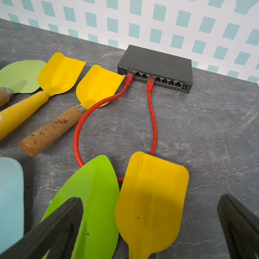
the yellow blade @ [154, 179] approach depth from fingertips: 70 mm.
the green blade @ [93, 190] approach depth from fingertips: 52 mm.
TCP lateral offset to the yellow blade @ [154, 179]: Right by 4 mm.
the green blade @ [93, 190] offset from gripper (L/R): Left by 64 mm.
